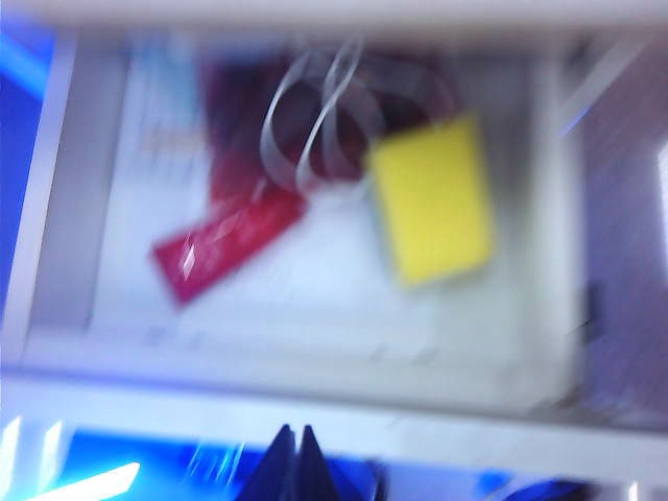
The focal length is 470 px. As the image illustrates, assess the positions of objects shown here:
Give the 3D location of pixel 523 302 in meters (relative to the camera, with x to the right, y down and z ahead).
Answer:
(0.127, 0.037, 0.331)

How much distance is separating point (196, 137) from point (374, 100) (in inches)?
5.87

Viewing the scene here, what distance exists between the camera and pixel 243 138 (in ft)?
1.210

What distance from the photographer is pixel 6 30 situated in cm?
25.0

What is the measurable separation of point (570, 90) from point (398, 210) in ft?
0.422

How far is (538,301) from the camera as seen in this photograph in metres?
0.304

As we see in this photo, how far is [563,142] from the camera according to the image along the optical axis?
30.0 centimetres

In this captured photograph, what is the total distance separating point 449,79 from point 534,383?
219mm

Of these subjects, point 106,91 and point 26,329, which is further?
point 106,91

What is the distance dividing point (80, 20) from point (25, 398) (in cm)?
18.7

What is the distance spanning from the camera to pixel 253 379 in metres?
0.283

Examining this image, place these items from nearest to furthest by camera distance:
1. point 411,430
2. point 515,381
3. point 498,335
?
point 411,430 < point 515,381 < point 498,335

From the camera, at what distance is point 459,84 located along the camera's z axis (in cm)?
35.2

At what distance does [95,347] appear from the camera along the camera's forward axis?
1.064 feet

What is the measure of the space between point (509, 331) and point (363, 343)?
0.106 m

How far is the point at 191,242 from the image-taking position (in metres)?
0.361

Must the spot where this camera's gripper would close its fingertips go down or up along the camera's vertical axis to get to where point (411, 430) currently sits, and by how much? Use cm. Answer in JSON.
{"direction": "down", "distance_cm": 4.1}

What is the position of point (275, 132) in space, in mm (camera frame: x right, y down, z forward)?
(-49, -89, 360)

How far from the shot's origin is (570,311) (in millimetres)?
281

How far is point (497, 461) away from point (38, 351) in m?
0.286

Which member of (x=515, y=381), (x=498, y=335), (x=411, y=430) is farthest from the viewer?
(x=498, y=335)

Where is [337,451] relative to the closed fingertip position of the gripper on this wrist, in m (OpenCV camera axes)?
(0.008, 0.050, 0.110)

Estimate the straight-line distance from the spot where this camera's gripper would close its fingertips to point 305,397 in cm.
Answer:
13.8

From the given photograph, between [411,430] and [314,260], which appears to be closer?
[411,430]

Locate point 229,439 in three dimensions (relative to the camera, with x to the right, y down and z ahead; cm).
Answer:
(-4.9, 8.4, 21.0)

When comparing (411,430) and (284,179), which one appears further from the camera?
(284,179)

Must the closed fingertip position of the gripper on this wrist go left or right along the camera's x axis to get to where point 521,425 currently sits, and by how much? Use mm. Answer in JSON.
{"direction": "right", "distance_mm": 86}
